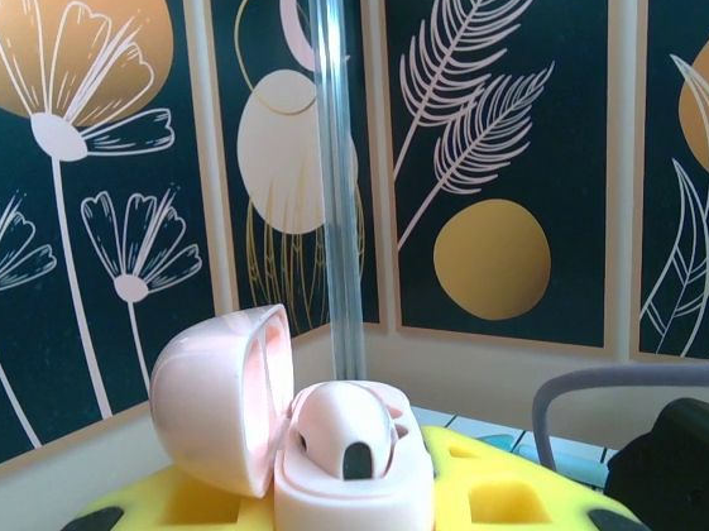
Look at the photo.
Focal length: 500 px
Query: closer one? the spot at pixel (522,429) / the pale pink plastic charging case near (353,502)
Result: The pale pink plastic charging case near (353,502)
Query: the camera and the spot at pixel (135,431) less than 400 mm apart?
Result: No
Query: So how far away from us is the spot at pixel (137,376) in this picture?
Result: 564 mm
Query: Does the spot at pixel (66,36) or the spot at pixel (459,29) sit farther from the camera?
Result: The spot at pixel (459,29)
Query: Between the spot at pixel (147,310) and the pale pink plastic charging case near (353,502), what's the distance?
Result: 572 mm
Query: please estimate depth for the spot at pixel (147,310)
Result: 573 mm
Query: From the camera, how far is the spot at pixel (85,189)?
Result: 509 mm
